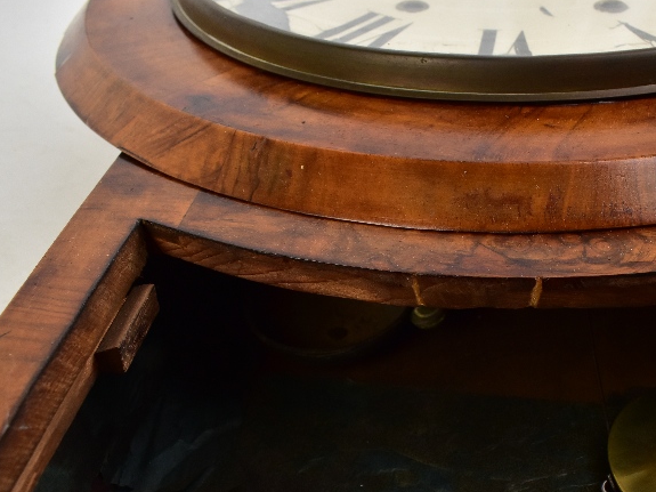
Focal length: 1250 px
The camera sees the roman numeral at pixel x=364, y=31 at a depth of 460 mm.
